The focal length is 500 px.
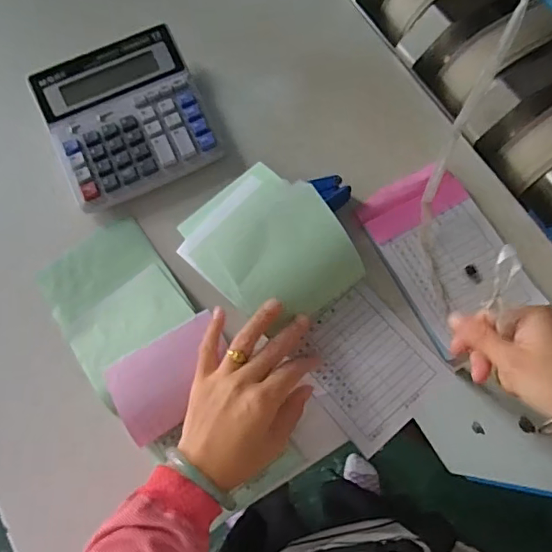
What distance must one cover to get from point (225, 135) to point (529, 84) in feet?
1.028

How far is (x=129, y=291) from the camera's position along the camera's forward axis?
476 millimetres

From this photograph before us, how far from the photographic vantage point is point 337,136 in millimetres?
533

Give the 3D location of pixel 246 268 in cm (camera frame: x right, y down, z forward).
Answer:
(-2.6, -0.7, 44.5)

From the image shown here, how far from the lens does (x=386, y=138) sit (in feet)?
1.738

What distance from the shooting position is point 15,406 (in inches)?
18.35

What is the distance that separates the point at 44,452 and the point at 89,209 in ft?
0.763

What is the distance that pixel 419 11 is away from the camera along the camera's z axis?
0.552 meters

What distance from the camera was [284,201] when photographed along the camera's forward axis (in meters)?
0.460

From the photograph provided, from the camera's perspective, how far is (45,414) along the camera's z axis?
0.469 m

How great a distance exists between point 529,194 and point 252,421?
37.8 centimetres

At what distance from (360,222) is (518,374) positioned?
209 mm

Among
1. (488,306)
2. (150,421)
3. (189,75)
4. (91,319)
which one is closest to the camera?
(488,306)

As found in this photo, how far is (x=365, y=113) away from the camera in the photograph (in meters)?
0.540

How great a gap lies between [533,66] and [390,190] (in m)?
0.193

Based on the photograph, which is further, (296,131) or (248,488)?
(296,131)

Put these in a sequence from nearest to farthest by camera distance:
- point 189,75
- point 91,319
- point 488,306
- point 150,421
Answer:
point 488,306 < point 150,421 < point 91,319 < point 189,75

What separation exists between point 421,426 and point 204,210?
2.962ft

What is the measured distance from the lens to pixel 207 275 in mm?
456

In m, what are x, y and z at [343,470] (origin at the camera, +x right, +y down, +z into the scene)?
(0.162, 0.468, 1.207)

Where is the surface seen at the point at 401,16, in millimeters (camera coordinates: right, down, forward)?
(140, -291, 564)

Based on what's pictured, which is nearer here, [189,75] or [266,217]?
[266,217]
